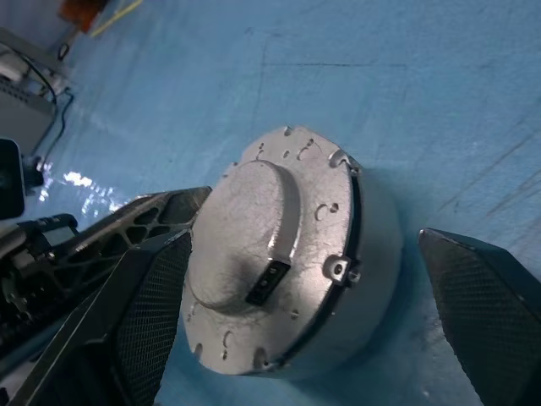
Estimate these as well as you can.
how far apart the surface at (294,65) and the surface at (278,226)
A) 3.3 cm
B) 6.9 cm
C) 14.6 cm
C)
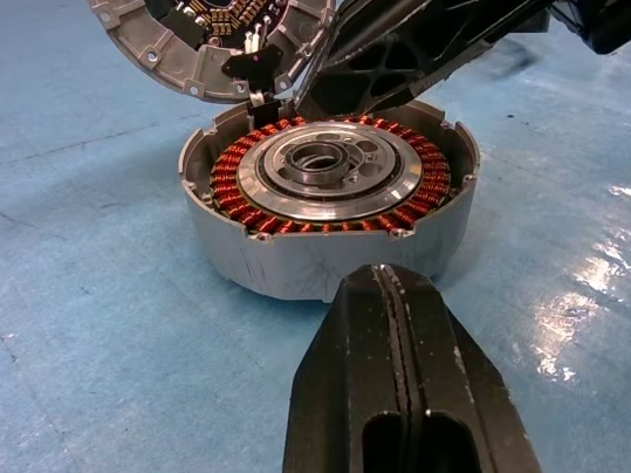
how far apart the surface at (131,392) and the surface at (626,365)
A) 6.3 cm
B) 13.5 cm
B)
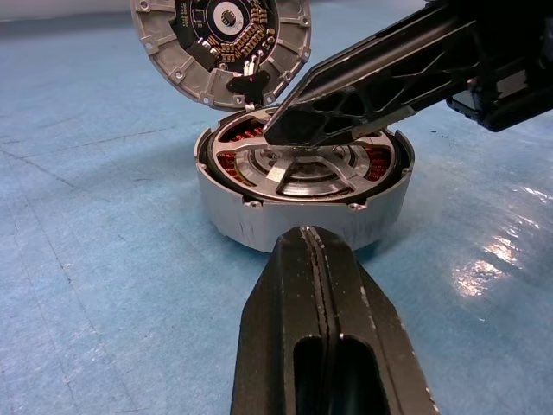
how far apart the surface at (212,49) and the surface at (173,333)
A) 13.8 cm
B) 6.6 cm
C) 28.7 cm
A)
